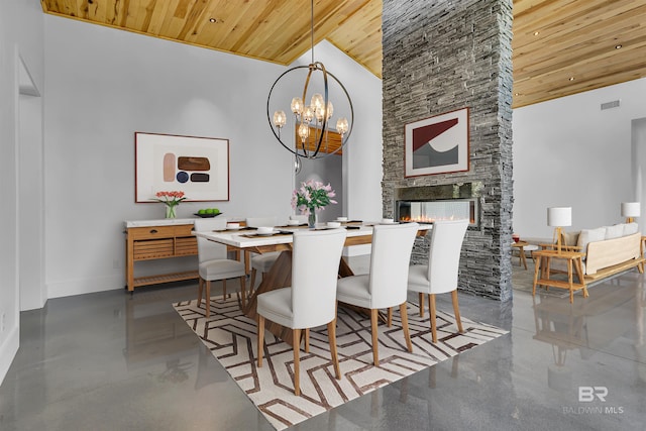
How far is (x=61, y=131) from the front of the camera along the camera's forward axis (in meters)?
3.98

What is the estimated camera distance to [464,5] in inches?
156

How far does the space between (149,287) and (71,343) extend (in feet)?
5.80

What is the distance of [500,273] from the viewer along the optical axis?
3688 millimetres

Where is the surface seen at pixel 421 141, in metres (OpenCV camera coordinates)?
(1.32, -0.99, 4.64)

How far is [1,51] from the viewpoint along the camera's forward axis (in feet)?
7.13

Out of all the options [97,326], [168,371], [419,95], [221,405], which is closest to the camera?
[221,405]

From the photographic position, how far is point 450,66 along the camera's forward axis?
4152mm

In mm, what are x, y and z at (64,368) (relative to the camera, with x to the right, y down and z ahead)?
(-1632, 967, 2176)

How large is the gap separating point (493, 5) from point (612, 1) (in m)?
2.00

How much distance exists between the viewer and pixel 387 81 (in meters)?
5.07

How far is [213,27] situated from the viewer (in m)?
4.48

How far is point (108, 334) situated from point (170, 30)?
12.4ft

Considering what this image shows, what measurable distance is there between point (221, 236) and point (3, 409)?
4.66 feet

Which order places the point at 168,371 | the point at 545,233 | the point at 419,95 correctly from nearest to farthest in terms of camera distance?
the point at 168,371 → the point at 419,95 → the point at 545,233

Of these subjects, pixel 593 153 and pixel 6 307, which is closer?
pixel 6 307

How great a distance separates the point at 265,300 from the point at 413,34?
4174mm

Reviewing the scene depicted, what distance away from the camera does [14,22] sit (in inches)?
100.0

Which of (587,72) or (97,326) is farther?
(587,72)

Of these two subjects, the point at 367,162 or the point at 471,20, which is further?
the point at 367,162

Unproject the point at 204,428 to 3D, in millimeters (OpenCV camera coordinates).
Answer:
(-547, 983, 1593)

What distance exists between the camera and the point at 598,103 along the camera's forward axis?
6.74 metres

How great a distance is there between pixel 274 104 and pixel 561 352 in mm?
4876
